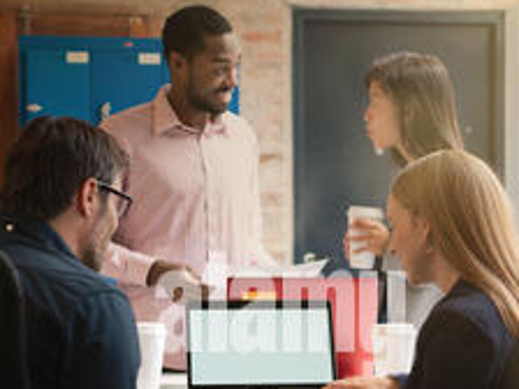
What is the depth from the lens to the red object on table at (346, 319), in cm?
228.1
